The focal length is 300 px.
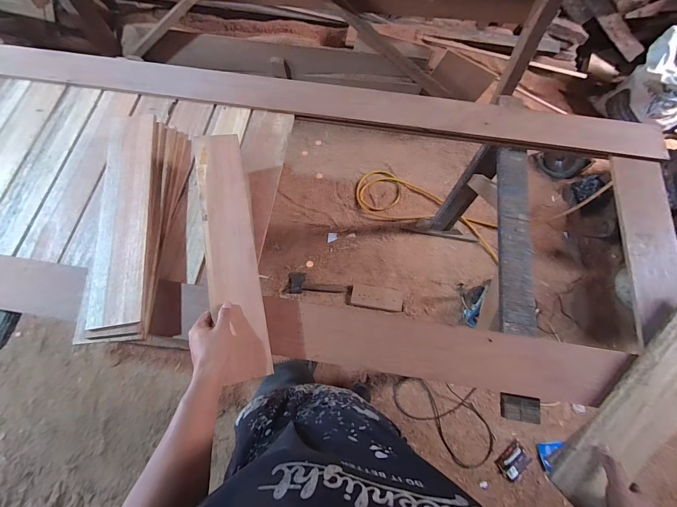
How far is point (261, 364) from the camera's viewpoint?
57.9 centimetres

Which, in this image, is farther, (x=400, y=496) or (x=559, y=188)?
(x=559, y=188)

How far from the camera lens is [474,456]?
120.6 cm

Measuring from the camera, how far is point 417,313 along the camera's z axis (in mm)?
1423

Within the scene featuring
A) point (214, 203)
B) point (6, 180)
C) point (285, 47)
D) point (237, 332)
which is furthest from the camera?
point (285, 47)

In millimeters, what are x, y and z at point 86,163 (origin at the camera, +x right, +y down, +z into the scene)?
(-695, -249, 814)

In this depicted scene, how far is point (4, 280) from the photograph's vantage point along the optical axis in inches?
27.86

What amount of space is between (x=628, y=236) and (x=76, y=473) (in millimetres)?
2045

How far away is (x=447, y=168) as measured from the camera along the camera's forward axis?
1703 millimetres

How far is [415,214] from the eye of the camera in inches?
62.86

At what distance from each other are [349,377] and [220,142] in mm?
1050

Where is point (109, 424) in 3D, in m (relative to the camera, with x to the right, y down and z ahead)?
(-0.961, 0.718, 1.242)

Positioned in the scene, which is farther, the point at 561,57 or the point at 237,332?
the point at 561,57

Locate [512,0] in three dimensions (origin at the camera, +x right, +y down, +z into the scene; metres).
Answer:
(0.940, -1.370, 1.598)

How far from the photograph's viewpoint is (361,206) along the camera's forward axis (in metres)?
1.648

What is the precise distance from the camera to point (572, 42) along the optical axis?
1.703 meters

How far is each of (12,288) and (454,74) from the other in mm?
1801

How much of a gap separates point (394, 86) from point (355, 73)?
0.219 meters

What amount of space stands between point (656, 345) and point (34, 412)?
211.6cm

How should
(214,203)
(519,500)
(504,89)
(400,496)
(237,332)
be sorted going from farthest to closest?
1. (504,89)
2. (519,500)
3. (214,203)
4. (237,332)
5. (400,496)

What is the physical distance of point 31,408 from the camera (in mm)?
1257

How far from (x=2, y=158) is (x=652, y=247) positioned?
5.690 ft

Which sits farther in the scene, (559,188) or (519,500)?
(559,188)
